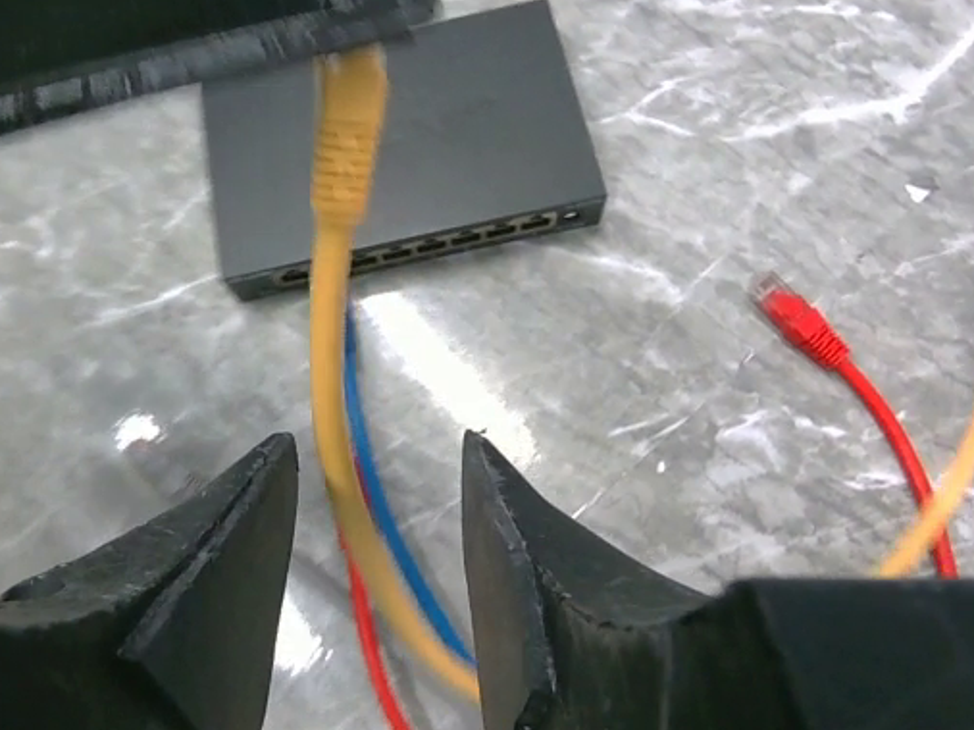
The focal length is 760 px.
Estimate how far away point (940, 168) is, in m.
0.310
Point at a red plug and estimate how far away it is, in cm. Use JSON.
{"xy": [803, 326], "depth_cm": 28.8}
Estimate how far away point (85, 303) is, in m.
0.338
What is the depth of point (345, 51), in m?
0.094
